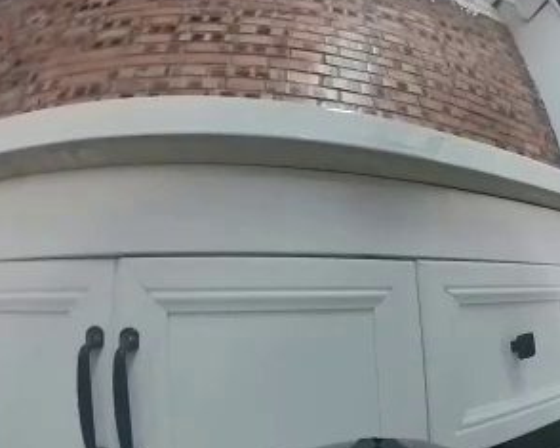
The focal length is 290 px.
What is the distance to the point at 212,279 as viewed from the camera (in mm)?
261

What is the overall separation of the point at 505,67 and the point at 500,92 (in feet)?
0.948

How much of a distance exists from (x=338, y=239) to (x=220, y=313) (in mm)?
128

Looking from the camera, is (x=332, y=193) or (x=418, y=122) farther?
(x=418, y=122)

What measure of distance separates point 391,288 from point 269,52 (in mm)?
1049

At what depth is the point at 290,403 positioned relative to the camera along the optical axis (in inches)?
8.69

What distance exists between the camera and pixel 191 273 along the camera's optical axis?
262 millimetres

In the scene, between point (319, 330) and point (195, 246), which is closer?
point (319, 330)

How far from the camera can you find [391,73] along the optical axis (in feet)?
3.490

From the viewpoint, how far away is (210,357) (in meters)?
0.236

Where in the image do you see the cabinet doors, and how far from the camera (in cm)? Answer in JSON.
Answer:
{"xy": [265, 374], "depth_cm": 23.0}

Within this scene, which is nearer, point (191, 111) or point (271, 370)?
point (271, 370)

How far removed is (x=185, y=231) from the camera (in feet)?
0.910

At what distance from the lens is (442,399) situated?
0.706 feet

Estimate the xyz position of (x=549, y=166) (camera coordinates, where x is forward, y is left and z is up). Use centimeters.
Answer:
(29.8, -36.2, 10.8)

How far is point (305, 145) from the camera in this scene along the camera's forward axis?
280 mm

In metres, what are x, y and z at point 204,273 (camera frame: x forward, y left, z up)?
(0.262, 0.067, -0.042)

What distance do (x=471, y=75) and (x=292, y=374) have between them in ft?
4.973
